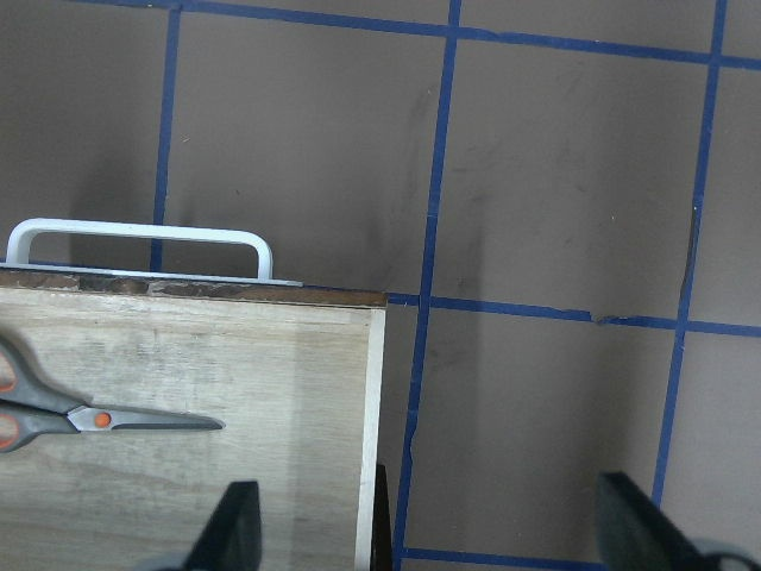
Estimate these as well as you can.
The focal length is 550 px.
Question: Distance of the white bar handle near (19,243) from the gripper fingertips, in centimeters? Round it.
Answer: Roughly 32 centimeters.

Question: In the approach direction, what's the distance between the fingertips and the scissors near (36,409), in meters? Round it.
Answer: Approx. 0.21 meters.

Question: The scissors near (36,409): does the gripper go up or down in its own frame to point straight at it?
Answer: For pointing at the scissors near (36,409), the required vertical shift in the tool frame is down.

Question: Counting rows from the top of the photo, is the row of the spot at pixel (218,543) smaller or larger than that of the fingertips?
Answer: The row number is larger for the spot at pixel (218,543).

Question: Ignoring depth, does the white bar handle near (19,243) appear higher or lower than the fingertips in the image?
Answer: The white bar handle near (19,243) is higher in the image.

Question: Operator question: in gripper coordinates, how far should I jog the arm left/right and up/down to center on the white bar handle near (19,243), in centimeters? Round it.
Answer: It's 24 centimeters to the left and 7 centimeters up in the gripper's frame.

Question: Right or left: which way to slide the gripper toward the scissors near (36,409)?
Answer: Left, I think.

